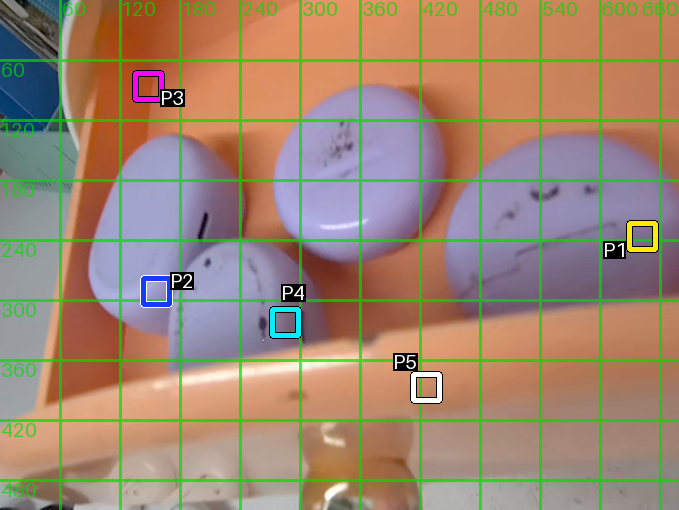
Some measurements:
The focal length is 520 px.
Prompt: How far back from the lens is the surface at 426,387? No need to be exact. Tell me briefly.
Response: About 62 mm.

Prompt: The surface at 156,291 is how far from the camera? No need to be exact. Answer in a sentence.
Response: The camera is 142 mm from the surface at 156,291.

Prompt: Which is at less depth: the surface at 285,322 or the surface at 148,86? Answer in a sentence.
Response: The nearer one is the surface at 285,322.

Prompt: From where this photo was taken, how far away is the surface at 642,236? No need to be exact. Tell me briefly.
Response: Maybe 101 mm.

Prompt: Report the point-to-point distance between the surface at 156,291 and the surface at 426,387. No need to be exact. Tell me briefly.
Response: Looks like 102 mm.

